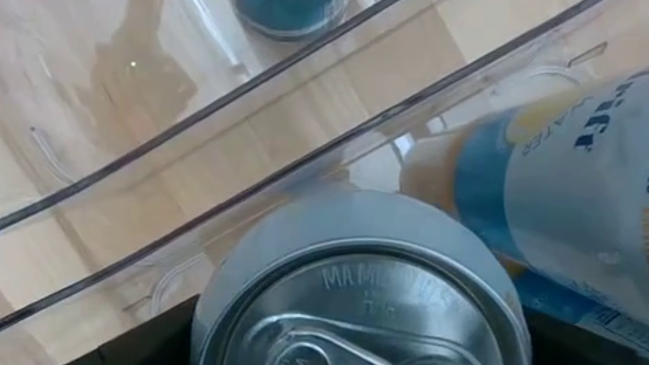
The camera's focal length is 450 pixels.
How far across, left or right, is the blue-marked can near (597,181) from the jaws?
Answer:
Right: 5.2 centimeters
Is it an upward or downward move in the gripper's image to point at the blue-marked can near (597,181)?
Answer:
Up
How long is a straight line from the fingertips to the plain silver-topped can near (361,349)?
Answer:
3.4 centimeters
